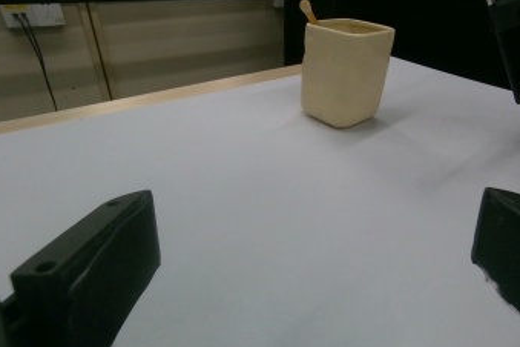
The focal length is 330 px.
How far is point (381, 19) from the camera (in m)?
1.169
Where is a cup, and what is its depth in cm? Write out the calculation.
Pixel: (344, 69)
Opposite edges: (303, 69), (386, 76)
Size in pixels = √((386 − 303)² + (76 − 69)²) = 83 px
Actual size ≈ 9.9 cm
Distance = focal length × actual size ÷ size in pixels = 330 × 9.9 ÷ 83 = 39.4 cm
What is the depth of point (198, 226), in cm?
25.6
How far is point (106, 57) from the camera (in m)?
1.333
